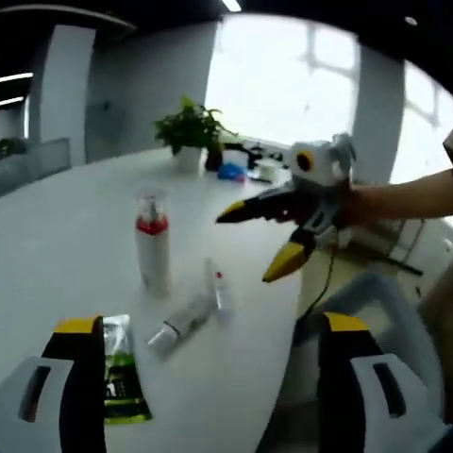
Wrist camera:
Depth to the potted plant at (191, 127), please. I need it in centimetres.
86.6cm
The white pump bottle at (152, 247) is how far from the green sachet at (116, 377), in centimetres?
17.9cm
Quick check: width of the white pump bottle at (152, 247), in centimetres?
4.5cm
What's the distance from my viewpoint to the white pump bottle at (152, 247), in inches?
10.1in
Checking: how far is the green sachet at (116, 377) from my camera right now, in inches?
6.9in
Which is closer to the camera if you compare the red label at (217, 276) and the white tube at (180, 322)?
the white tube
